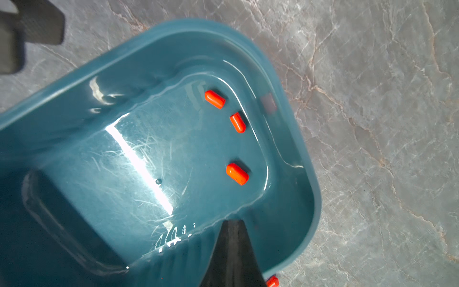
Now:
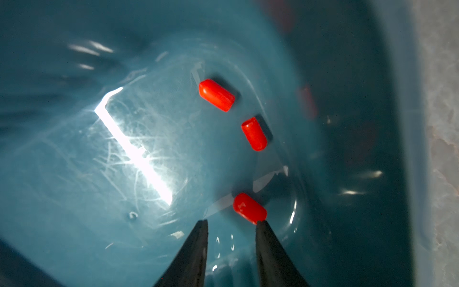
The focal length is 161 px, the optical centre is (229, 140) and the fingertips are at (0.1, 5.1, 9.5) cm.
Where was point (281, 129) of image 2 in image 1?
[253, 118]
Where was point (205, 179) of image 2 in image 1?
[208, 154]
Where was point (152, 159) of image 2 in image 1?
[174, 141]
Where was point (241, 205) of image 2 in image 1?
[230, 172]
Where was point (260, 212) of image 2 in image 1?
[243, 176]
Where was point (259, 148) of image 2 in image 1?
[241, 131]
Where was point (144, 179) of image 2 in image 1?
[168, 154]
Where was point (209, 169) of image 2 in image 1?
[210, 146]
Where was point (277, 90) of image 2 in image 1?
[250, 95]
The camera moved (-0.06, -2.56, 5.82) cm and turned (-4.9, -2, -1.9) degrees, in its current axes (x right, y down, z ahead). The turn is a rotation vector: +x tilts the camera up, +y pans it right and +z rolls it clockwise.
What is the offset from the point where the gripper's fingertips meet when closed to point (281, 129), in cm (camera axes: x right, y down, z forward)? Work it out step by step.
Same point in image 1: (253, 118)
Lens distortion: small
With the camera's turn undone = (253, 118) rotated by (4.9, 2, 1.9) degrees = (260, 105)
Parallax in y = 105 - 129 = -24 px
Pixels from centre = 105 - 140 = -35 px
Depth = (focal length · move down - pixels from centre · move ahead) / parallax = (161 · (-2.56) - (-35) · 5.82) / (-24) = (-412.16 - (-203.7)) / (-24) = -208.46 / (-24) = 8.7 cm
Right of the camera = (x - centre x) · depth / focal length = (281 - 229) · 8.7 / 161 = 2.8 cm
Down from the camera = (y - centre y) · depth / focal length = (129 - 140) · 8.7 / 161 = -0.6 cm
Offset = (right, down, depth) - fingertips = (2.8, -0.6, 8.7) - (0.1, 5.1, 9.5) = (2.7, -5.7, -0.8) cm
Is that point where the fingertips would close? no
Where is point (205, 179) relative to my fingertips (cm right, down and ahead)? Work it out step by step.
Same point in image 1: (208, 154)
Lens distortion: small
With the camera's turn undone = (208, 154) rotated by (4.9, 2, 1.9) degrees = (214, 140)
Parallax in y = 140 - 179 = -39 px
Pixels from centre = 140 - 140 = 0 px
Depth = (focal length · move down - pixels from centre · move ahead) / parallax = (161 · (-2.56) - 0 · 5.82) / (-39) = (-412.16 - 0) / (-39) = -412.16 / (-39) = 10.6 cm
Right of the camera ≈ -1.6 cm
Down from the camera ≈ 2.4 cm
Offset = (right, down, depth) - fingertips = (-1.6, 2.4, 10.6) - (0.1, 5.1, 9.5) = (-1.7, -2.7, 1.1) cm
Is that point where the fingertips would close? no
